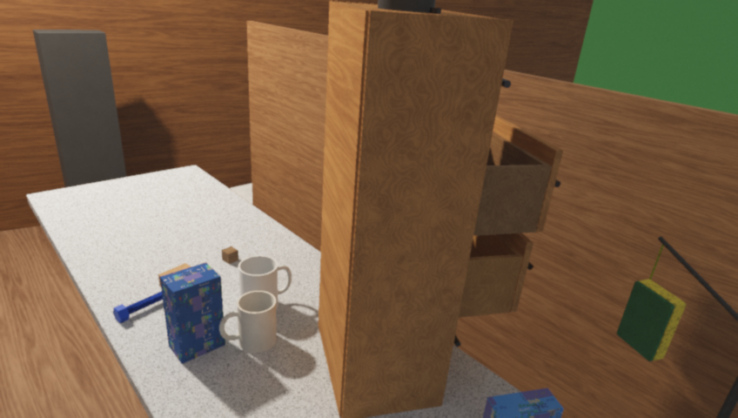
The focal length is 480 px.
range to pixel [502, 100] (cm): 106.6
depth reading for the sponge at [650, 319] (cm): 66.3
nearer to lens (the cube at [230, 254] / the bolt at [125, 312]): bolt
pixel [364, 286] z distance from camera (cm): 70.2
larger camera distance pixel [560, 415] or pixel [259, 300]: pixel [259, 300]
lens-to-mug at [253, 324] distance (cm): 91.3
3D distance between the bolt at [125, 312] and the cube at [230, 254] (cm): 29.0
